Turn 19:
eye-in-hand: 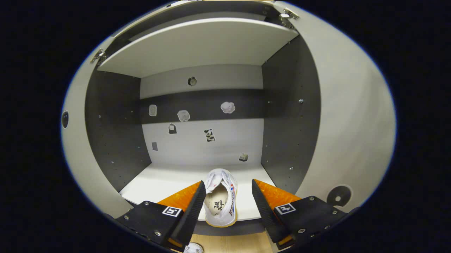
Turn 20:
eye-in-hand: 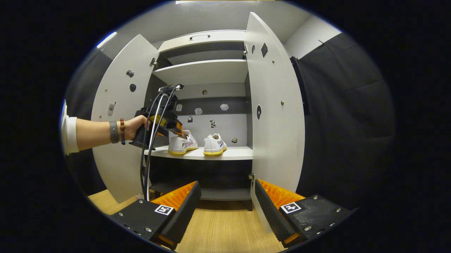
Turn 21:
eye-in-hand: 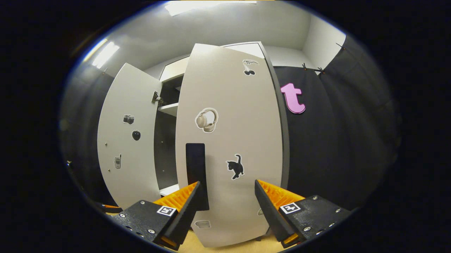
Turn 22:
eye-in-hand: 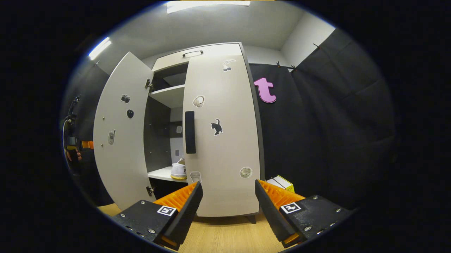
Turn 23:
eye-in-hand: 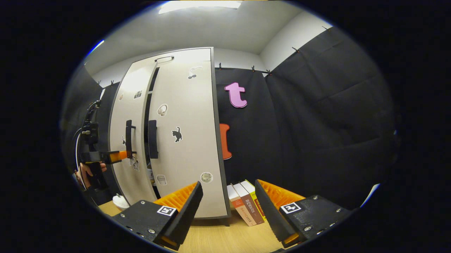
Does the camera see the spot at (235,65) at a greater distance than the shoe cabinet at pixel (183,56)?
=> yep
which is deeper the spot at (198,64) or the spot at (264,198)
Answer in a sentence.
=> The spot at (198,64) is the farther one.
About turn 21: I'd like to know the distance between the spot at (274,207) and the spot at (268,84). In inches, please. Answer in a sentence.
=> They're about 11.1 in apart.
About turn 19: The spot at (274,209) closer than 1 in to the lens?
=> nope
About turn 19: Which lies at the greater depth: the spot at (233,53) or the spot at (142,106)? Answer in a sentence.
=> The spot at (142,106) lies farther out.
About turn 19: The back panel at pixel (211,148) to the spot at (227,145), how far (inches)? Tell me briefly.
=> ~2.5 in
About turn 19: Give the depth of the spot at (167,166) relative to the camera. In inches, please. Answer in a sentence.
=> Its depth is about 16.3 in.
